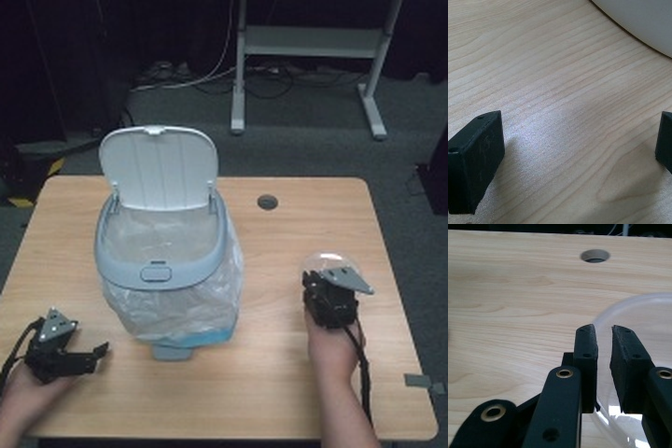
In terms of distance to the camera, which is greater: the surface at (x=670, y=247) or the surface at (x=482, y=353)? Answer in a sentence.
Looking at the surface at (x=670, y=247) and the surface at (x=482, y=353), the one further back is the surface at (x=670, y=247).
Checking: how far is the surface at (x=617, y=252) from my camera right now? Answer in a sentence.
Measured from the camera, the surface at (x=617, y=252) is 331 millimeters away.
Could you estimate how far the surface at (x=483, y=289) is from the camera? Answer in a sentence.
The range from the camera to the surface at (x=483, y=289) is 302 millimeters.
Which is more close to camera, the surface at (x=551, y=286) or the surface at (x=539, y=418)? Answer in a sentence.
The surface at (x=551, y=286) and the surface at (x=539, y=418) differ in depth, and the closer of them is the surface at (x=539, y=418).
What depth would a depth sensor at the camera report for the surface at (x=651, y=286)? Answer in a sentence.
In this image, the depth of the surface at (x=651, y=286) is roughly 258 millimeters.
